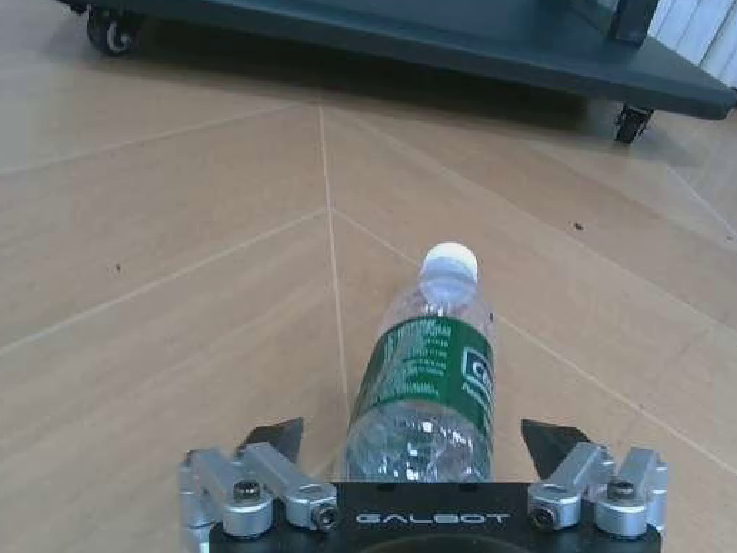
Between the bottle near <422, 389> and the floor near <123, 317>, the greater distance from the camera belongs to the floor.
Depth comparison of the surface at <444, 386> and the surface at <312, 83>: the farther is the surface at <312, 83>.
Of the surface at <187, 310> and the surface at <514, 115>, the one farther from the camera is the surface at <514, 115>.
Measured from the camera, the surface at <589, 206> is 51cm away.
